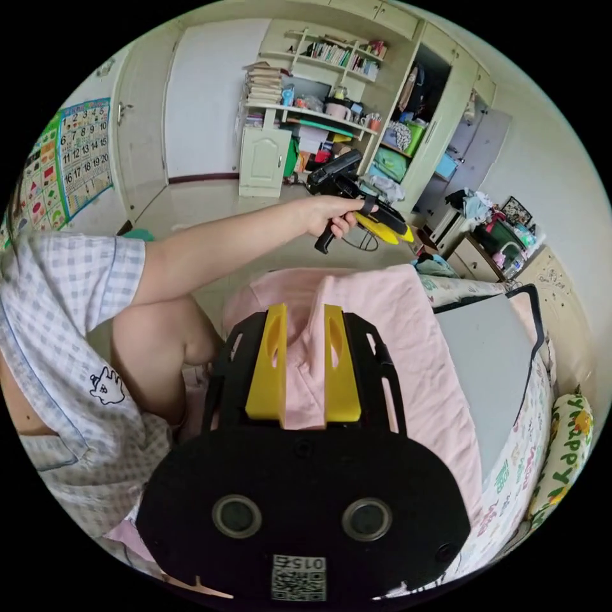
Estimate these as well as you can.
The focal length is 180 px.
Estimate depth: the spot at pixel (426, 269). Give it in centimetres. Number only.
94.1
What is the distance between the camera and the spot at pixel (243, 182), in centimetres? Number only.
138.2
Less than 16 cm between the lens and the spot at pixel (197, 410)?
no
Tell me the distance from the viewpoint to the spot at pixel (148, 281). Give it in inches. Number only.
6.7
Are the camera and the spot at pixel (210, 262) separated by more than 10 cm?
yes
